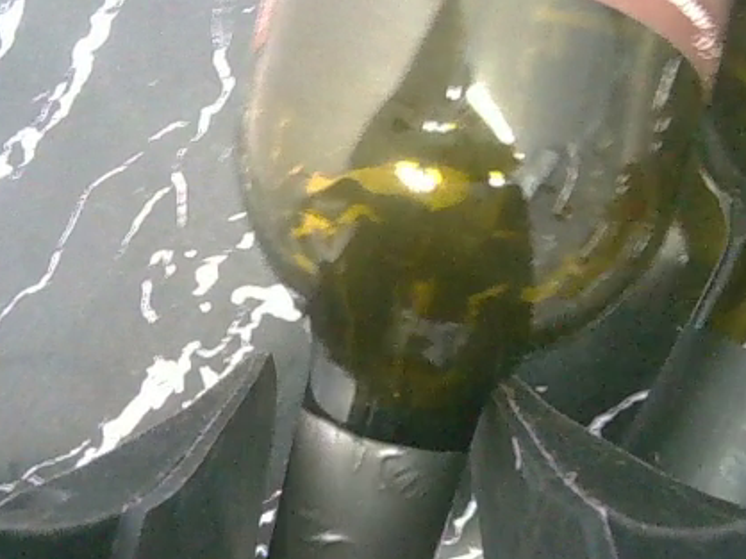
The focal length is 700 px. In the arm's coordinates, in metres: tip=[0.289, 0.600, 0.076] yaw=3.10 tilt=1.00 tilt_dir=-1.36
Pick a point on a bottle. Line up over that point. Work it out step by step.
Bottle: at (489, 38)
Where the gripper would land: (370, 371)
Error right in the picture ~ 0.036 m
Error up in the picture ~ 0.049 m
Picture right, in the arm's axes = (cos(yaw), sin(yaw)) = (cos(3.10), sin(3.10)) = (-0.999, 0.042)
Picture up, in the arm's axes = (-sin(yaw), cos(yaw)) = (-0.042, -0.999)
Move = error right * picture right + error up * picture up = 0.036 * (-0.999, 0.042) + 0.049 * (-0.042, -0.999) = (-0.038, -0.047) m
New position = tip + move = (0.289, 0.600) + (-0.038, -0.047) = (0.251, 0.553) m
Length of the move = sqrt((-0.038)**2 + (-0.047)**2) = 0.060 m
Lined up before the move (within 0.02 m)? 0.060 >= 0.02, so no
